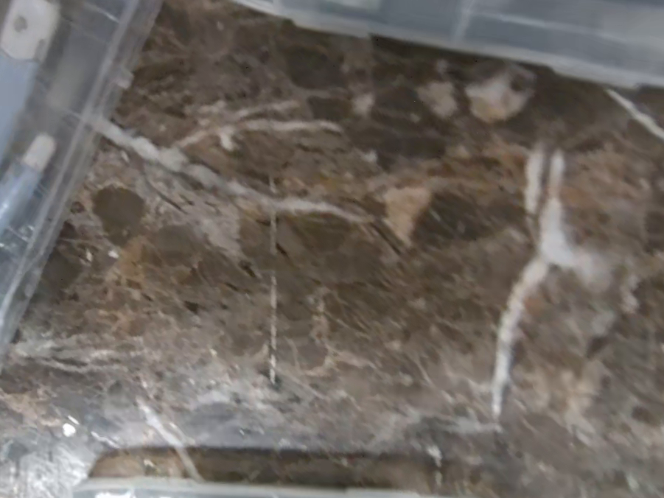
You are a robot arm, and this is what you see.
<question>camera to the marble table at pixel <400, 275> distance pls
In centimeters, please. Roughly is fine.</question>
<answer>15</answer>
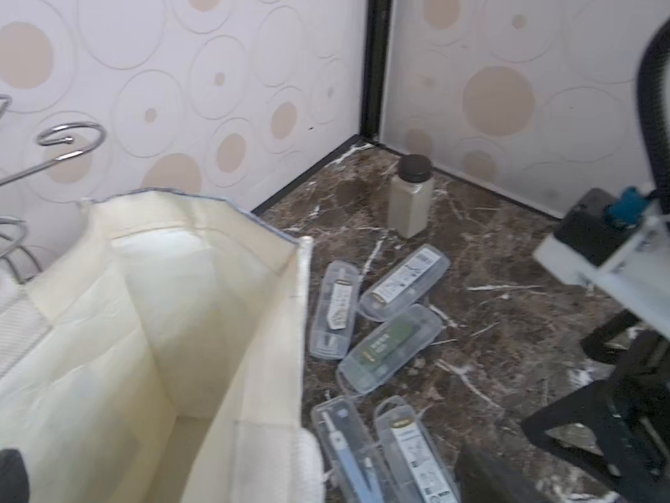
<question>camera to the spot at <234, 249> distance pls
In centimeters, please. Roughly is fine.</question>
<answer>26</answer>
